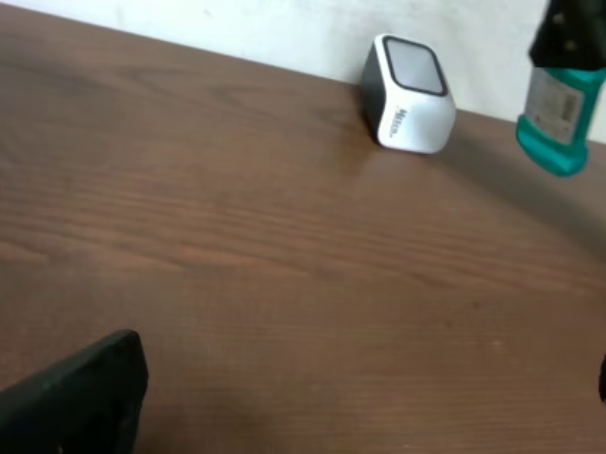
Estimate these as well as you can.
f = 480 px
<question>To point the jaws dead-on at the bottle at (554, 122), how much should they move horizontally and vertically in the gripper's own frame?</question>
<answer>139 millimeters right and 40 millimeters down</answer>
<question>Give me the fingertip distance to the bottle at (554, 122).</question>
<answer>313 millimeters</answer>
